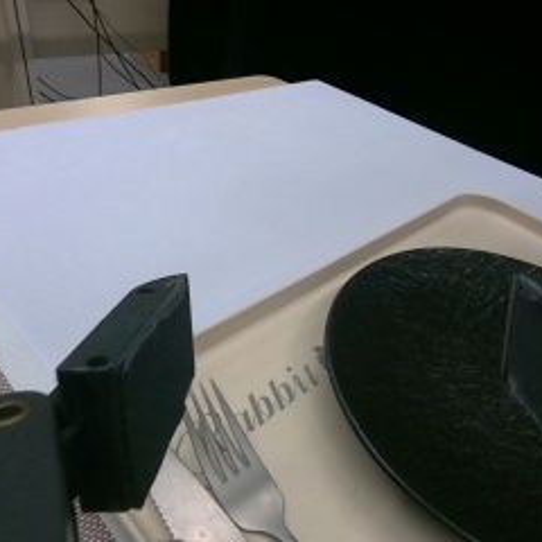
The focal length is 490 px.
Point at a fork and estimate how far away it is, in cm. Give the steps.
Location: (245, 486)
Edges: (211, 484), (258, 457)
Span in the image = sqrt((258 - 211)^2 + (484 - 457)^2) = 54 px
Real span ≈ 2.3 cm
Depth = focal length * real span / span in the image = 490 * 2.3 / 54 = 20.9 cm
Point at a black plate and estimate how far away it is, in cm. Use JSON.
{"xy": [455, 439], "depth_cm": 22.8}
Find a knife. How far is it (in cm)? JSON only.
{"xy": [190, 504], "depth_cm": 19.6}
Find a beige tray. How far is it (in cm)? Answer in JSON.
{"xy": [258, 351], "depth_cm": 26.7}
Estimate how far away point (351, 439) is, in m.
0.232
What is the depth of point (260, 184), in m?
0.422
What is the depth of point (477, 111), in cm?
98.9
